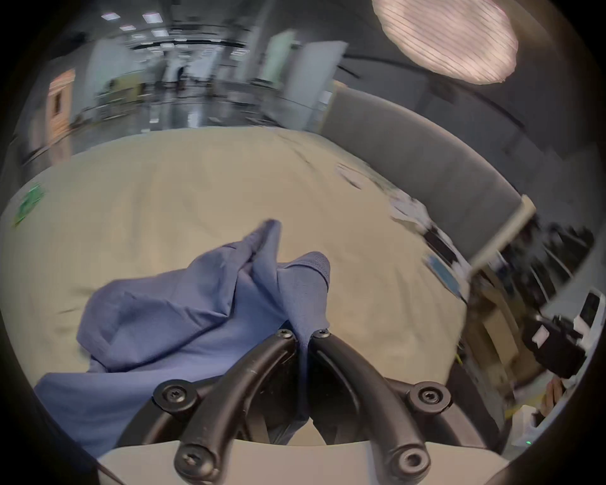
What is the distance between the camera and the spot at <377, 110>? Approximately 63.6 centimeters.
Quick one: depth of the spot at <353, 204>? 47.0 centimeters.
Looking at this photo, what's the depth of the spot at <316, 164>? 59.1 centimeters, roughly.
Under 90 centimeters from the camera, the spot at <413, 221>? Yes.
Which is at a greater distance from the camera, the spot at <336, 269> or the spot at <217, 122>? That would be the spot at <217, 122>.
